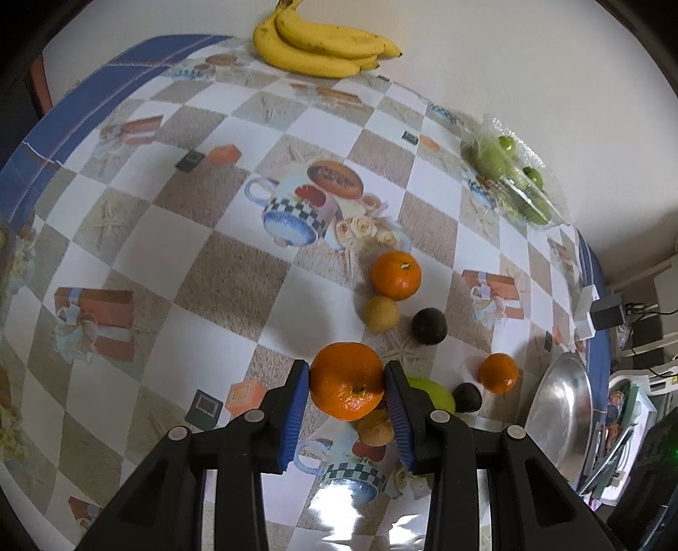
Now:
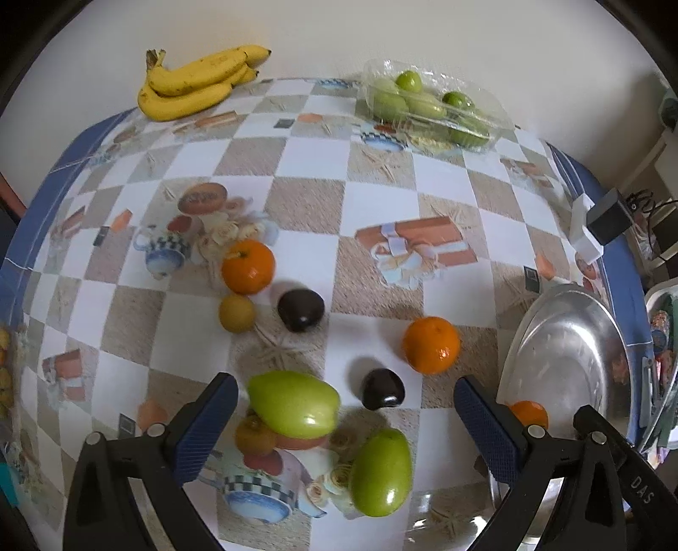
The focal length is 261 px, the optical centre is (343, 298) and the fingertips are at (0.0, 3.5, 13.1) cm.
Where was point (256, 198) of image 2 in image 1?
[391, 205]
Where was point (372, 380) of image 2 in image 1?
[463, 391]
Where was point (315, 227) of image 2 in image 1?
[437, 255]
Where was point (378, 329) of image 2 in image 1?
[465, 352]
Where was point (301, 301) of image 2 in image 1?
[438, 319]
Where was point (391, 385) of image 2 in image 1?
[476, 398]
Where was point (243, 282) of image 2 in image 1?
[397, 289]
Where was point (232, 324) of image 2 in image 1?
[380, 323]
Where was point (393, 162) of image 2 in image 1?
[488, 219]
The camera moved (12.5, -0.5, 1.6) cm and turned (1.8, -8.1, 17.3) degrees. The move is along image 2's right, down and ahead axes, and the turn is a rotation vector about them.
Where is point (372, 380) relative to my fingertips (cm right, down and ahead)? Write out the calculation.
Match in image 1: (463, 391)
Lens distortion: too large to triangulate
Estimated depth ≈ 14.8 cm
Right of the camera ≈ 1.7 cm
Down from the camera ≈ 4.9 cm
From the fingertips = (right, down, depth) - fingertips = (1.7, 4.9, 14.8) - (0.0, 3.5, 13.1) = (1.7, 1.4, 1.7) cm
Would the fingertips close on that exact spot? maybe
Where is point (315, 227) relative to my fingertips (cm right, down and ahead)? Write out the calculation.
Match in image 1: (437, 255)
Lens distortion: small
Corrected for the turn = (437, 255) rotated by (-1.8, 8.1, -17.3) degrees = (463, 228)
Parallax in x = 463 - 315 = 148 px
Pixels from centre = 463 - 343 = 120 px
Depth = (focal length · move right - pixels from centre · move ahead) / parallax = (261 · 12.5 - 120 · 1.6) / 148 = (3262.5 - 192) / 148 = 3070.5 / 148 = 20.7 cm
Right of the camera ≈ -2.3 cm
Down from the camera ≈ -5.8 cm
From the fingertips = (right, down, depth) - fingertips = (-2.3, -5.8, 20.7) - (0.0, 3.5, 13.1) = (-2.3, -9.3, 7.6) cm
Would the fingertips close on that exact spot? no
